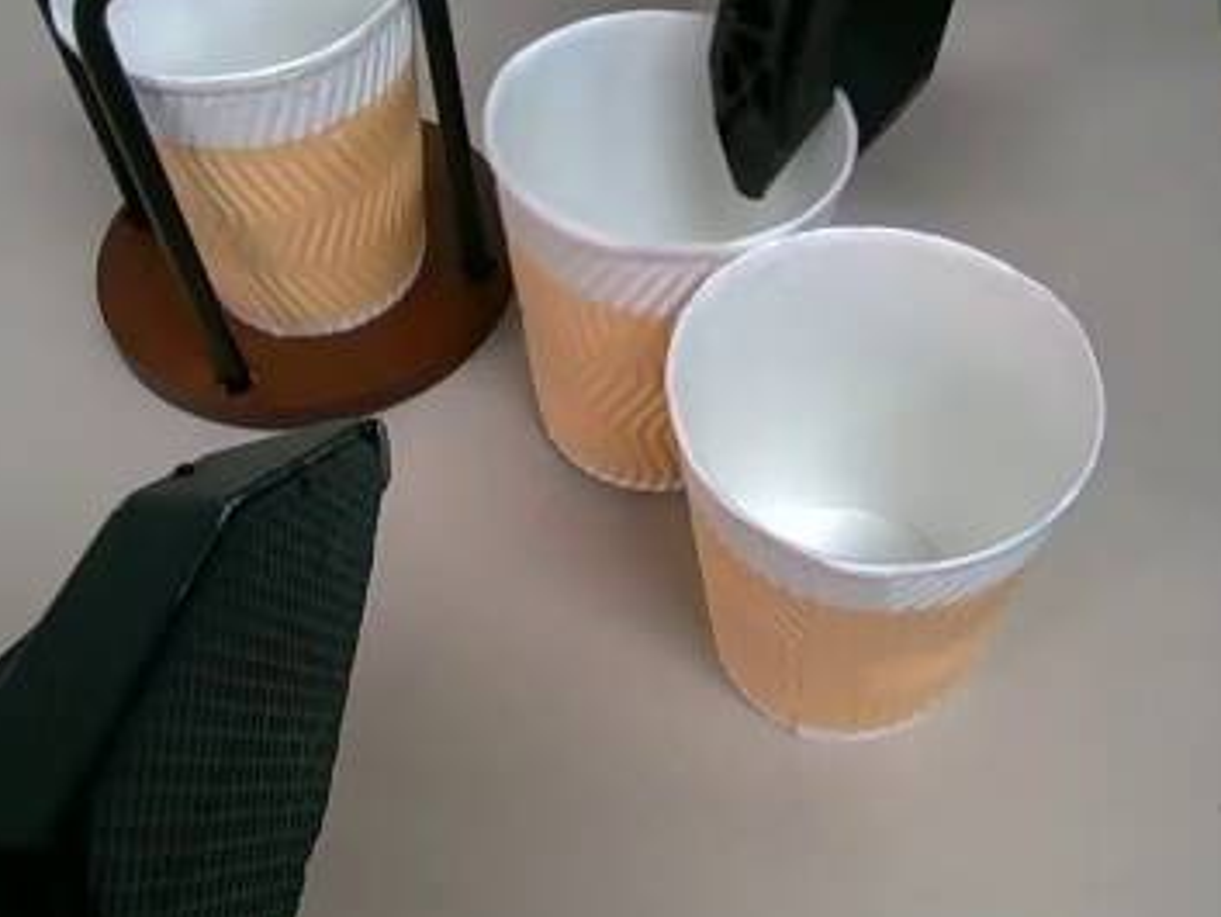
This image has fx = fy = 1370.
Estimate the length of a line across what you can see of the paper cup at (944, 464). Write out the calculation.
Actual size ≈ 6.5 cm
Opposite edges: (693, 511), (1101, 436)
Apparent size = √((1101 - 693)² + (511 - 436)²) = 415 px
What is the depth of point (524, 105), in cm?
27.1
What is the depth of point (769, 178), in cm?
27.9
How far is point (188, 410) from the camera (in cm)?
31.4
